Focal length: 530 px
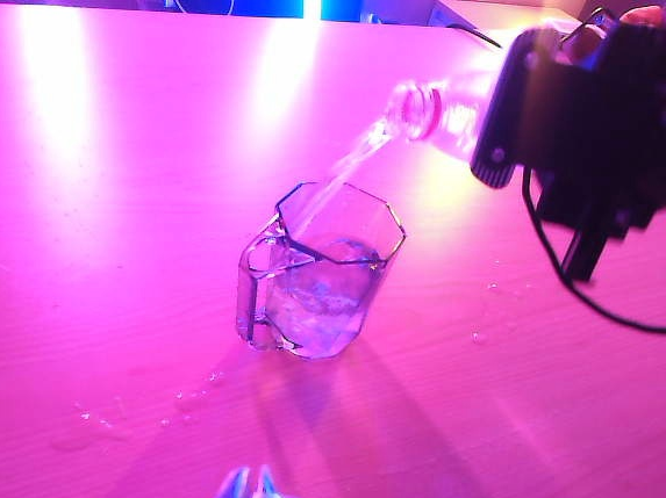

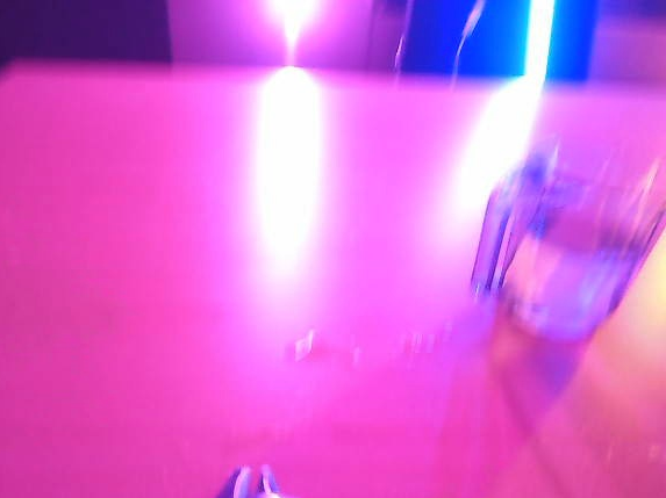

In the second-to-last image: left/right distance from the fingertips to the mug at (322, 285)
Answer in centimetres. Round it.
2 cm to the right
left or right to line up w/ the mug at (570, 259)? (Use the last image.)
Right
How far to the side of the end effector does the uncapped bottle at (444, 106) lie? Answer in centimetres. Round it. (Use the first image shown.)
9 cm to the right
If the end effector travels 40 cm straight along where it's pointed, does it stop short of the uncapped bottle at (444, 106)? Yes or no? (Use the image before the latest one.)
No
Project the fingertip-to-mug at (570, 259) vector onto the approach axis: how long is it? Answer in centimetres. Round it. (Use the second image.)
20 cm
